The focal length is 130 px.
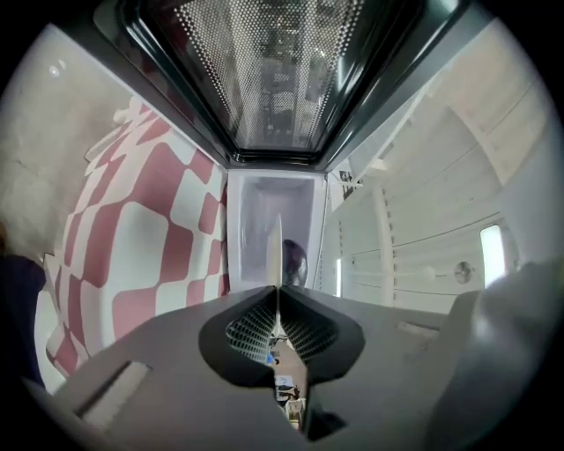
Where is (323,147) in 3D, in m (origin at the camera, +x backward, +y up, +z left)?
(-0.194, 0.118, -0.072)

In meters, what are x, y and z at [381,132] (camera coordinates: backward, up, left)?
(-0.979, 0.873, -1.008)

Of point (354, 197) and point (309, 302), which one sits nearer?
point (309, 302)

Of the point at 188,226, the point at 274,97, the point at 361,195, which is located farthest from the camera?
the point at 361,195

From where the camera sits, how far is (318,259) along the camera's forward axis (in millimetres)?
323

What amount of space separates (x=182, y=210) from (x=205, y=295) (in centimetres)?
19.5

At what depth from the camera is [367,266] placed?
2460mm

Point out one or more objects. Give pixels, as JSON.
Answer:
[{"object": "plate", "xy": [276, 252]}, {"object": "eggplant", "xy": [294, 262]}]

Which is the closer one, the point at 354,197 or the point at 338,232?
the point at 354,197

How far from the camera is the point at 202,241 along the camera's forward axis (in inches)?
9.42

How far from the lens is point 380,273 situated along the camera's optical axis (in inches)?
72.28

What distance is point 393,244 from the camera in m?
1.855

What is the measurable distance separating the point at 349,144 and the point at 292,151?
0.344 ft

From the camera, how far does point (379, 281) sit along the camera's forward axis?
2013 mm

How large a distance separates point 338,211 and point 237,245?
3.891m

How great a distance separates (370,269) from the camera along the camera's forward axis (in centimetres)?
236.5

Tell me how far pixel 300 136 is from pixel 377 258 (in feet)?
9.560

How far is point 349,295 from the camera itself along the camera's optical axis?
293.0cm
